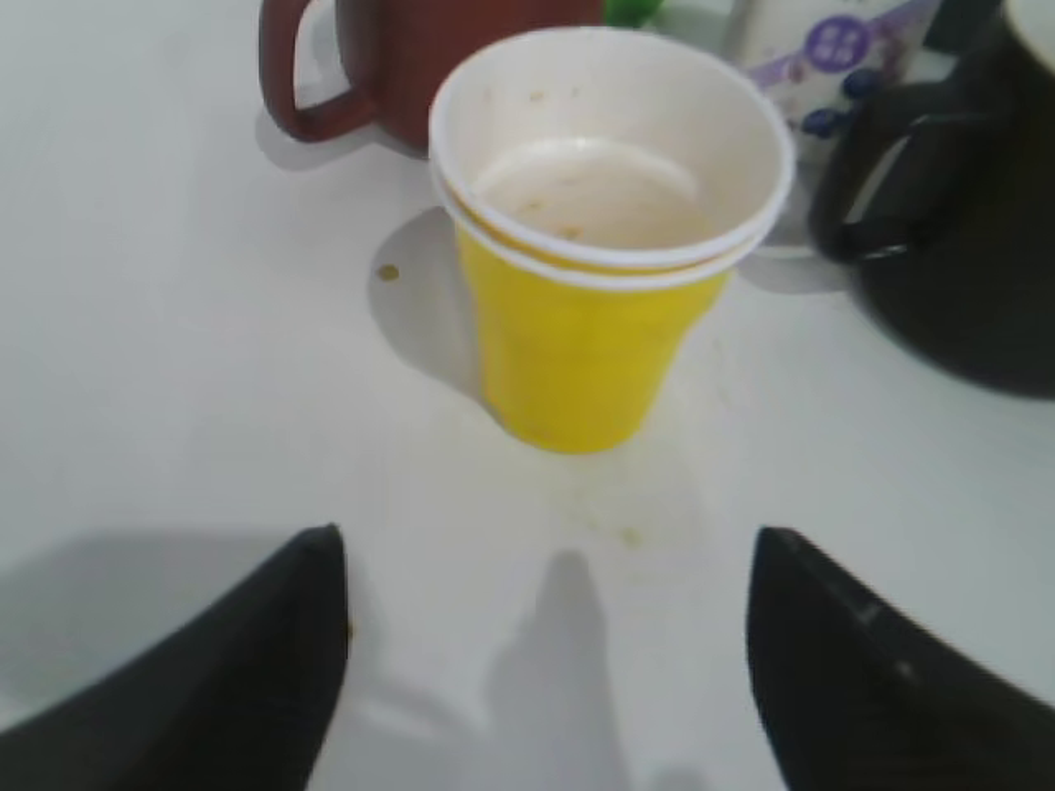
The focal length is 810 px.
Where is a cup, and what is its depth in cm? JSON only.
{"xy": [602, 94], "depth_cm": 18.6}
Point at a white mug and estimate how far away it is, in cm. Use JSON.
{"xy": [818, 56], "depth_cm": 25.2}
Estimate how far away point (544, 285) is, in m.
0.148
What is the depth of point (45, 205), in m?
0.250
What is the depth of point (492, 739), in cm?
16.6
